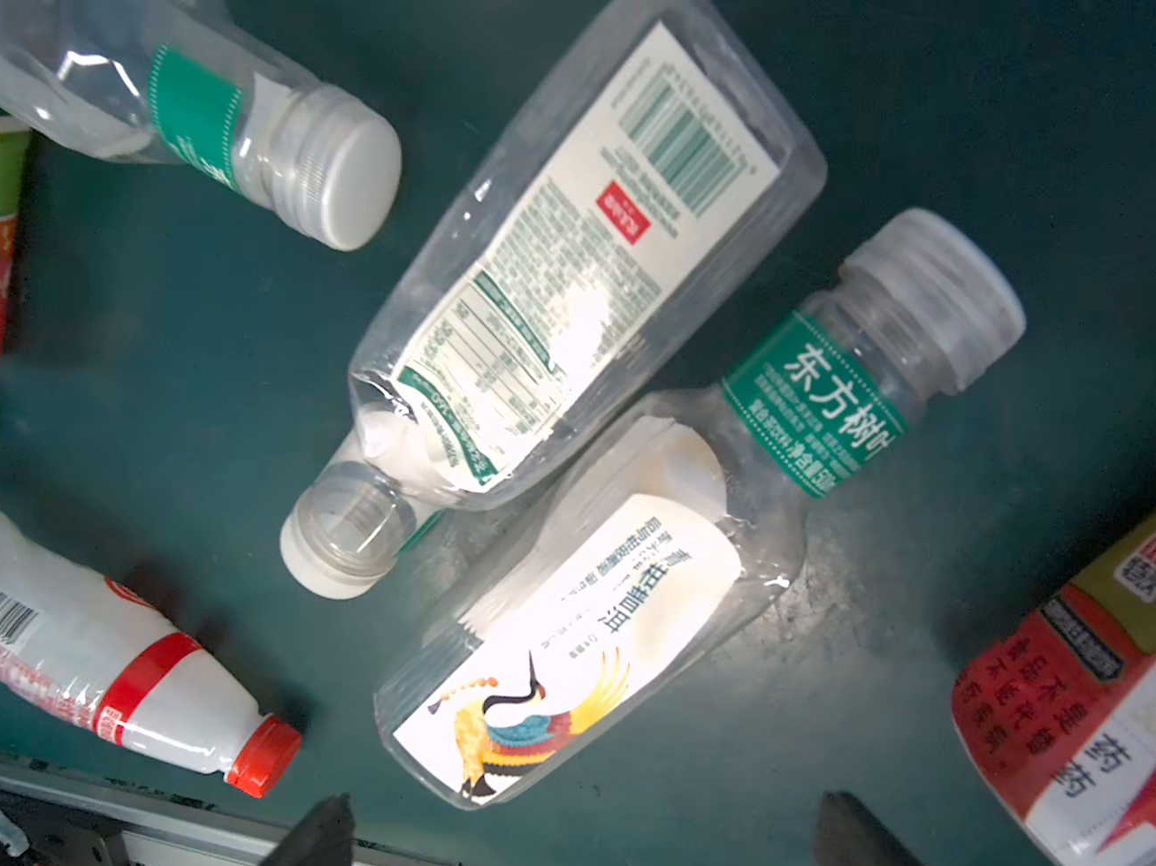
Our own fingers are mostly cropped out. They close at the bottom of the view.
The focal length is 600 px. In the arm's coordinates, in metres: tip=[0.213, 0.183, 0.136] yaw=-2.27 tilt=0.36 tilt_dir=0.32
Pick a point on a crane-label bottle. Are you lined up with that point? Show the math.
Crane-label bottle: at (565, 643)
Going straight down, the gripper lands at: (643, 624)
Gap right in the picture ≈ -0.020 m
Gap up in the picture ≈ -0.007 m
Picture right, in the arm's axes = (cos(yaw), sin(yaw)) = (cos(-2.27), sin(-2.27)) = (-0.644, -0.765)
Picture up, in the arm's axes = (-sin(yaw), cos(yaw)) = (0.765, -0.644)
Move = gap right × picture right + gap up × picture up = -0.020 × (-0.644, -0.765) + (-0.007) × (0.765, -0.644) = (0.008, 0.020) m
New position = tip + move = (0.213, 0.183) + (0.008, 0.020) = (0.221, 0.203) m
Distance to move = √(0.008² + 0.020²) = 0.022 m
Lined up (within 0.02 m)? 0.022 ≥ 0.02, so no
